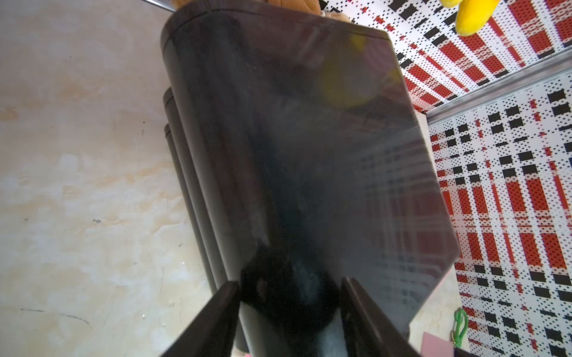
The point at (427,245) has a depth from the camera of 15.3 centimetres.
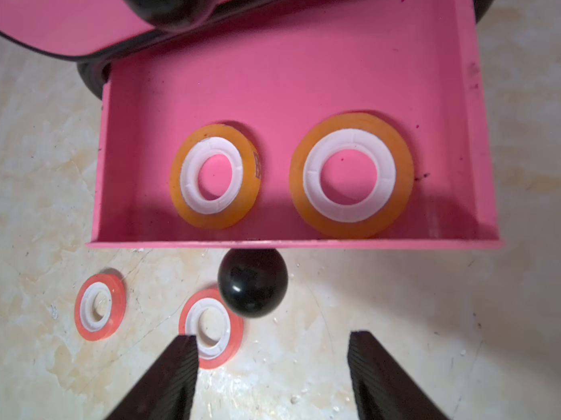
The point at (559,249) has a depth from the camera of 15.8 centimetres.
